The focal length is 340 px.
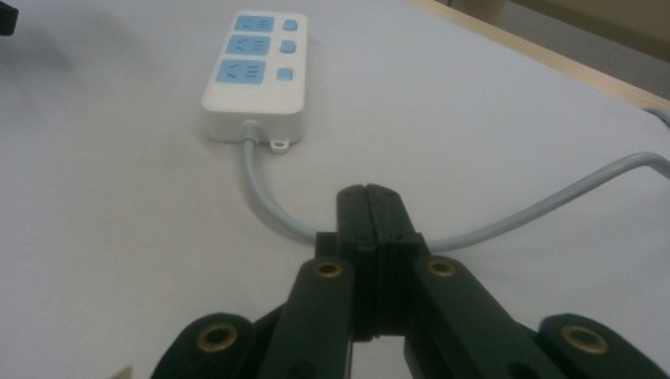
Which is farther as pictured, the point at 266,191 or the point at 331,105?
the point at 331,105

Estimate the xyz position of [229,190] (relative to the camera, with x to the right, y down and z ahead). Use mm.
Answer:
(-68, 1, 224)

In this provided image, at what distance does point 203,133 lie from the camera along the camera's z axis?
25.7 cm

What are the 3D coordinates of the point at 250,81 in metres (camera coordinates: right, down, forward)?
(-0.062, -0.080, 0.255)

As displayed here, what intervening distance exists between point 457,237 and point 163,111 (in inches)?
9.27

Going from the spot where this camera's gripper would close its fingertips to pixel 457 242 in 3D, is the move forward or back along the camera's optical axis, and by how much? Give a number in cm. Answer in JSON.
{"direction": "forward", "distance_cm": 8.2}

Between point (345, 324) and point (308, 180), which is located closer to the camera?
point (345, 324)

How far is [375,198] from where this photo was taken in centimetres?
11.2

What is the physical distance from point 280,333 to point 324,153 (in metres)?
0.204

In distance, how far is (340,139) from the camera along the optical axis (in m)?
0.265

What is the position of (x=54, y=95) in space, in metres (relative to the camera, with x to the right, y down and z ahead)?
(-0.222, -0.074, 0.270)

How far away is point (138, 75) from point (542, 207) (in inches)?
12.72

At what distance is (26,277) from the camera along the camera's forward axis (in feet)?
0.575

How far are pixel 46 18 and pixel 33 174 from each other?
232 millimetres

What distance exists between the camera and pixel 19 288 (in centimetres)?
17.1

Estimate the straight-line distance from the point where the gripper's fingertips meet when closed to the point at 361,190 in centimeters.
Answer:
1.4

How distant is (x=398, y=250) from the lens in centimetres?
8.2

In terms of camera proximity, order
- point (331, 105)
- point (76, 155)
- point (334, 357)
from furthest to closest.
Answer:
point (331, 105)
point (76, 155)
point (334, 357)

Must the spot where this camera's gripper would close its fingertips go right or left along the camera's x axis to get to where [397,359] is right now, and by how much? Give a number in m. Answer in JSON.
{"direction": "right", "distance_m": 0.022}

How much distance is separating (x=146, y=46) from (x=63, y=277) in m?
0.242

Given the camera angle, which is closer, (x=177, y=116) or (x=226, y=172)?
(x=226, y=172)

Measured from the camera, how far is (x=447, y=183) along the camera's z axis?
24.5 cm

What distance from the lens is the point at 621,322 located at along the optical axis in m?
0.187

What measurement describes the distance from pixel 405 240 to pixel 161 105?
0.850ft

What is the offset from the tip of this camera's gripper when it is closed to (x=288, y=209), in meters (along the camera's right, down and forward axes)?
(-0.038, 0.006, 0.106)

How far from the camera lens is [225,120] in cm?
23.5

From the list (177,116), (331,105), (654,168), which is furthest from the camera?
(331,105)
